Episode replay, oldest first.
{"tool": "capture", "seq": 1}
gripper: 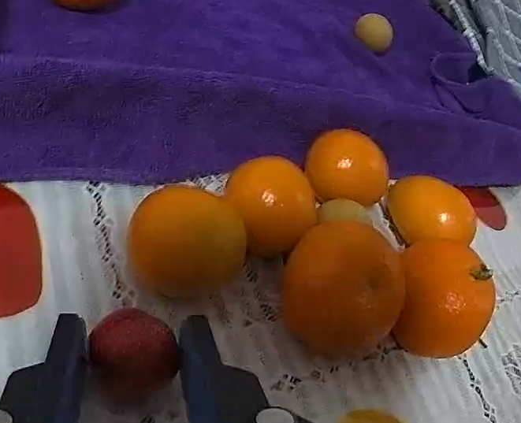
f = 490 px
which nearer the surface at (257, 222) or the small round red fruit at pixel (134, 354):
The small round red fruit at pixel (134, 354).
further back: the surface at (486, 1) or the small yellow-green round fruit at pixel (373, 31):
The surface at (486, 1).
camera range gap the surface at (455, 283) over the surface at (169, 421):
3.1 cm.
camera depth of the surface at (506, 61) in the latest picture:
39.6 cm.
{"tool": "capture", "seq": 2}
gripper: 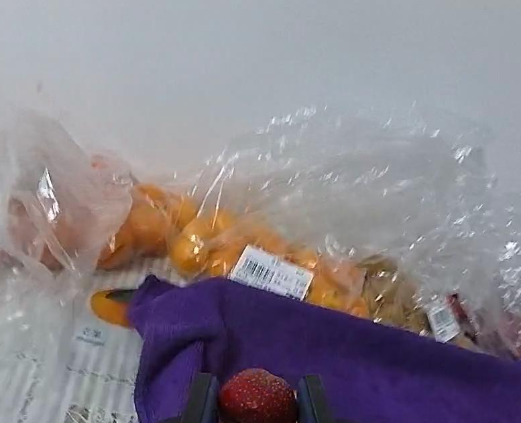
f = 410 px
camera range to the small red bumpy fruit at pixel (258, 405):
10.5 cm.
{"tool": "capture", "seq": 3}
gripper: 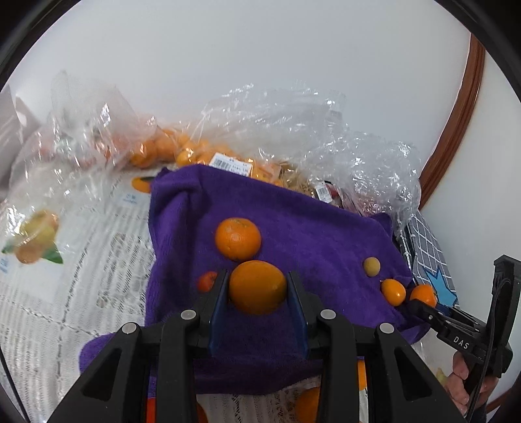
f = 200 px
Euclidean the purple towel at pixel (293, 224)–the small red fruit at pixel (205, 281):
15.9 cm.
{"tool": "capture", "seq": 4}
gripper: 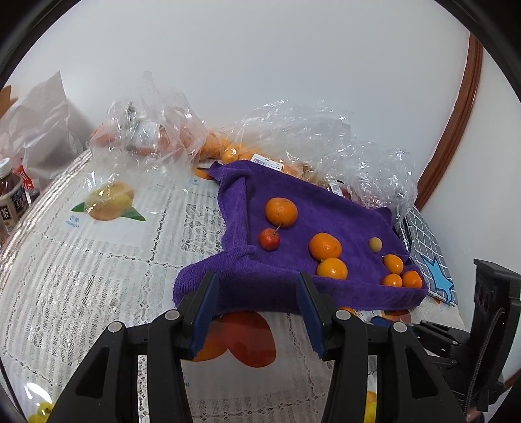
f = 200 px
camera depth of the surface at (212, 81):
32.4 cm.
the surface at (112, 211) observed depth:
16.8 cm.
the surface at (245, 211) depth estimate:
19.9 cm.
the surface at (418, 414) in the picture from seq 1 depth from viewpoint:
15.1 cm.
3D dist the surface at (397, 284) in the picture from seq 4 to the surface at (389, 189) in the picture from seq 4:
26.0 cm.
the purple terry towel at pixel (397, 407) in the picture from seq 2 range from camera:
25.4 cm.
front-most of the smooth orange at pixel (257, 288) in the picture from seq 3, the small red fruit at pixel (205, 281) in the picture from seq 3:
The smooth orange.
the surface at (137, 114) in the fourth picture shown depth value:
21.4 cm.
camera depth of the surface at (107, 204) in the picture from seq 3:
16.8 cm.
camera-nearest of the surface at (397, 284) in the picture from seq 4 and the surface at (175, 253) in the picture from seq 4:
The surface at (175, 253) in the picture from seq 4.
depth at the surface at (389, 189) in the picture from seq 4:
38.9 cm.
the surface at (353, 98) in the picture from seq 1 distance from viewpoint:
18.9 cm.
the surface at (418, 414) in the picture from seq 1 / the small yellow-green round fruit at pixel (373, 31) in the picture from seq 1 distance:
23.9 cm.
